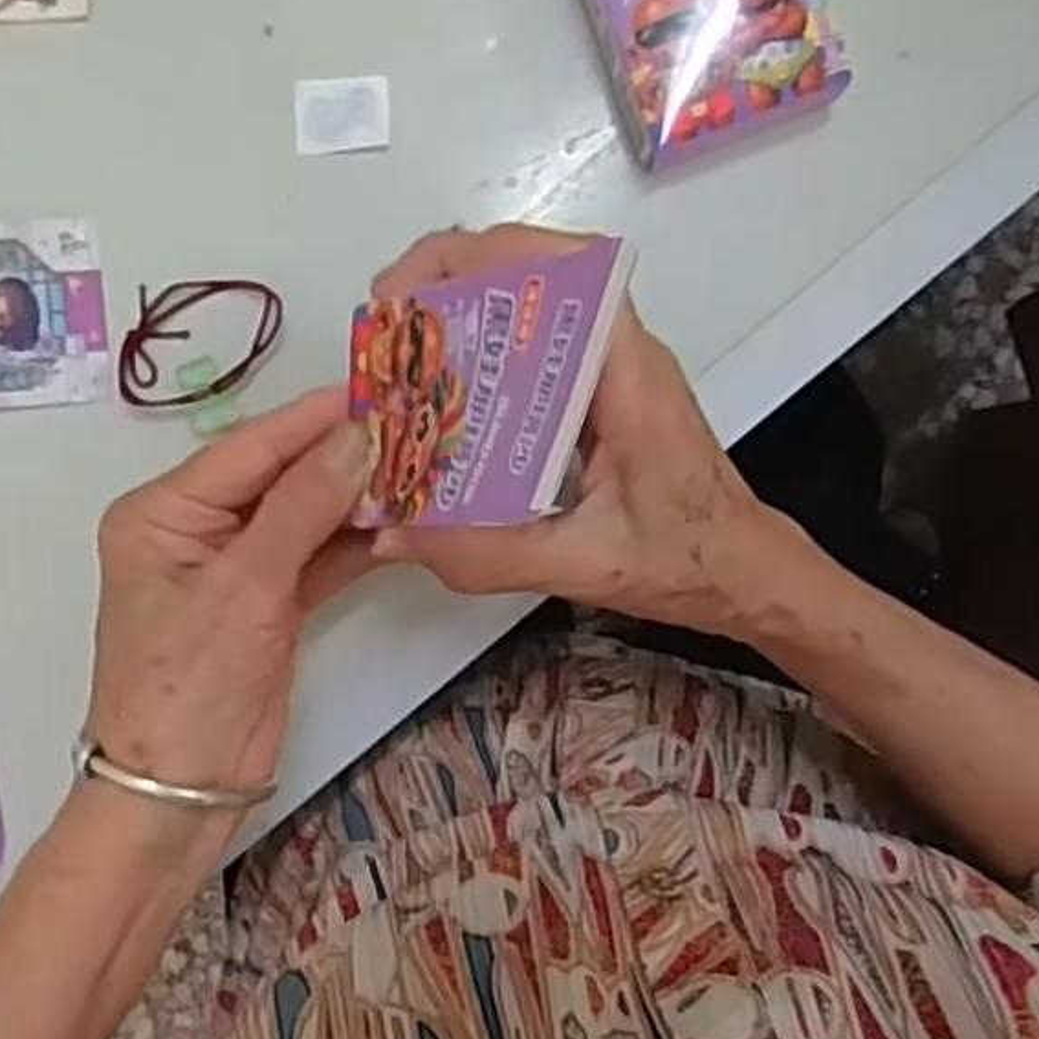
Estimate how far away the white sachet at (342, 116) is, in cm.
36.1
